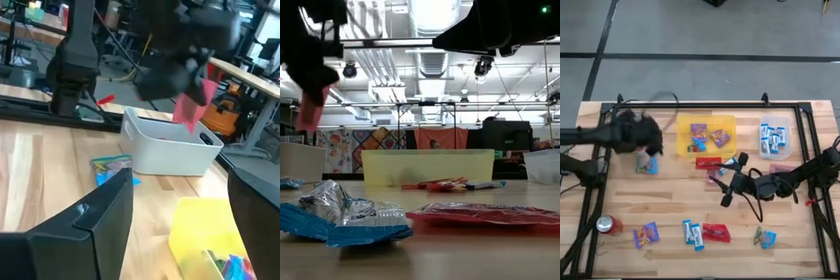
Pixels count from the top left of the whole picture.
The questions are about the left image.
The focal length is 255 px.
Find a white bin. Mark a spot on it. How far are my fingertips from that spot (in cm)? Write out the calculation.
Where the fingertips would meet: pixel (189, 182), depth ≈ 10.9 cm
White bin: pixel (165, 148), depth ≈ 46.3 cm
Forward = object depth − fingertip depth = 46.3 − 10.9 = 35.4 cm
Right of the fingertips ≈ -0.9 cm
Down from the fingertips ≈ -0.2 cm
Straight-line distance = √(forward² + right² + down²) = √(35.4² + (-0.9)² + (-0.2)²) = 35.4 cm
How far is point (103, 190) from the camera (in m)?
0.082
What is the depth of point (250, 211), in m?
0.089
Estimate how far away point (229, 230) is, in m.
0.414
